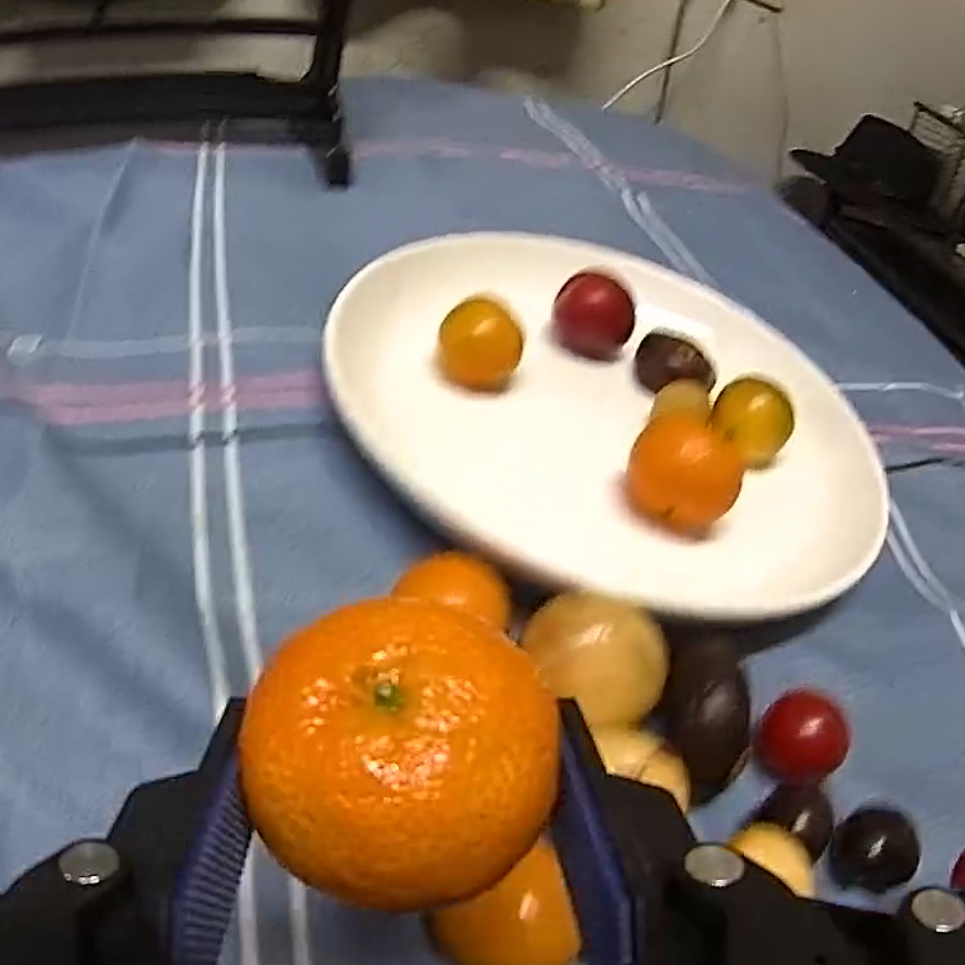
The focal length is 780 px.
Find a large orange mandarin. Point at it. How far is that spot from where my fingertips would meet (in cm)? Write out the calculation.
Where the fingertips would meet: at (395, 720), depth ≈ 13.1 cm
Large orange mandarin: at (401, 739), depth ≈ 9.2 cm
Ahead = object depth - fingertip depth = 9.2 - 13.1 = -3.9 cm
Right of the fingertips ≈ 0.1 cm
Down from the fingertips ≈ -0.8 cm
Total distance = sqrt(ahead^2 + right^2 + down^2) = sqrt((-3.9)^2 + 0.1^2 + (-0.8)^2) = 4.0 cm
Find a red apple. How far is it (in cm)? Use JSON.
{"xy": [592, 309], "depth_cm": 35.6}
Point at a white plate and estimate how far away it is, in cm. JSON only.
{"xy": [522, 470], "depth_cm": 30.8}
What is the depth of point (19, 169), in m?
0.461
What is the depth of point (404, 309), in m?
0.356
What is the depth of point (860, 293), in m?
0.518
